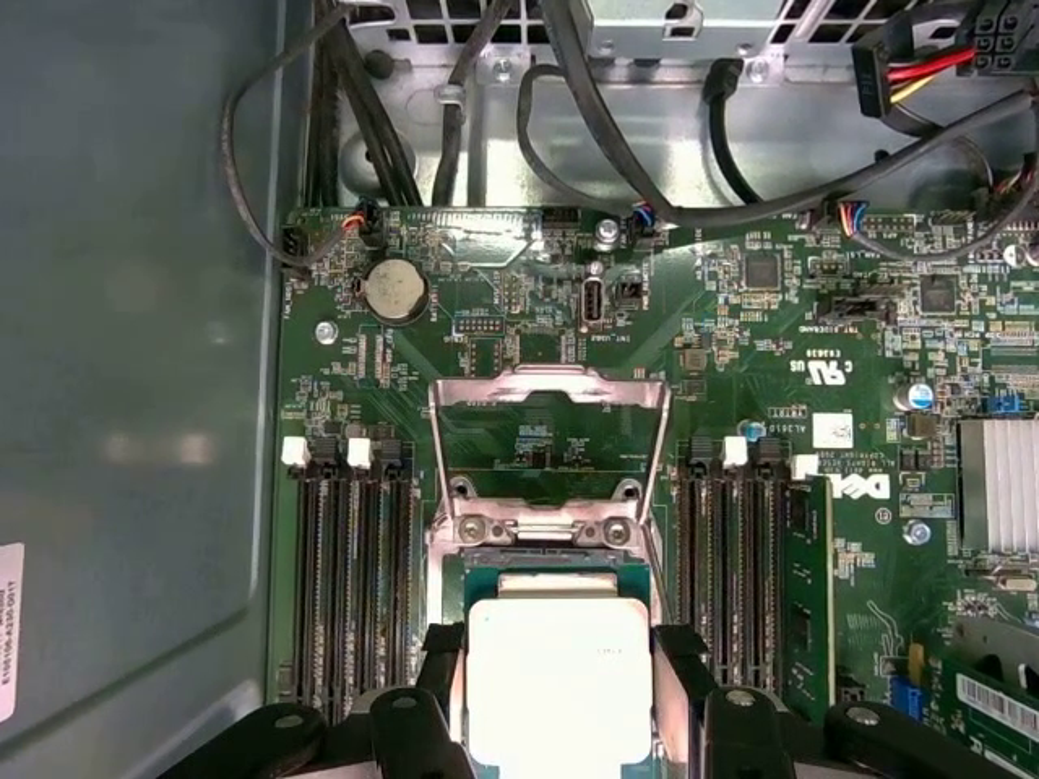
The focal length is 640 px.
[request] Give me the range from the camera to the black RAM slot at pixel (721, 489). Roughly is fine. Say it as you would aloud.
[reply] Two hundred six millimetres
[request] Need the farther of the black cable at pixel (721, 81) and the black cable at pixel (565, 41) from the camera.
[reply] The black cable at pixel (721, 81)
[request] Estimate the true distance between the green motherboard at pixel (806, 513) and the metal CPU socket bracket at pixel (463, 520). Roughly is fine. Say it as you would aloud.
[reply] One hundred four millimetres
